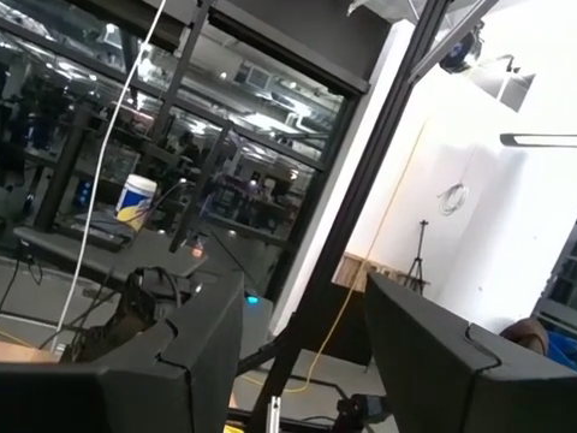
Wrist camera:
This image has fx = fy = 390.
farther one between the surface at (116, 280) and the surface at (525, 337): the surface at (525, 337)
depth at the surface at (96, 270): 1.03 meters
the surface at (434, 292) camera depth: 3.81 meters
